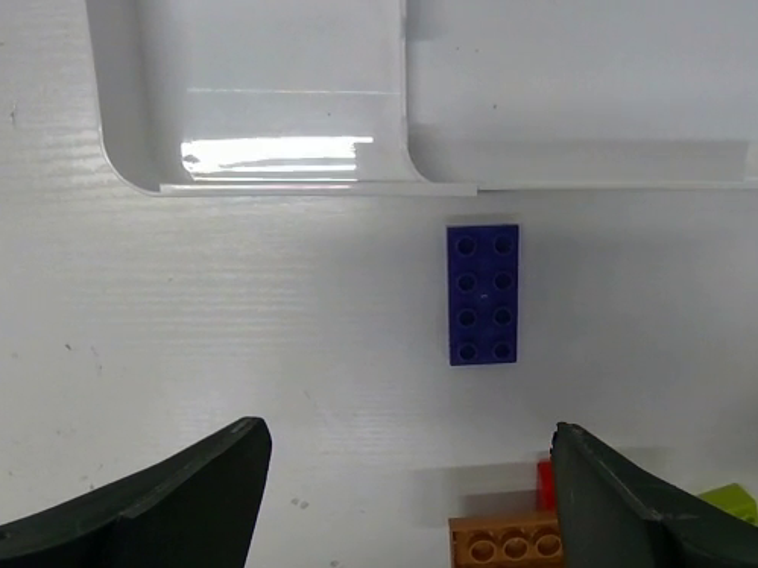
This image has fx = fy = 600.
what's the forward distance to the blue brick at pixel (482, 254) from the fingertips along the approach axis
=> Approx. 12.3 centimeters.
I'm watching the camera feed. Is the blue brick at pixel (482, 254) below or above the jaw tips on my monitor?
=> The blue brick at pixel (482, 254) appears above the jaw tips in the 2D image.
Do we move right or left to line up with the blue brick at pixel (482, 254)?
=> Going by the photo, right.
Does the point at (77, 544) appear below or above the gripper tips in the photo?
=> The point at (77, 544) appears below the gripper tips in the photo.
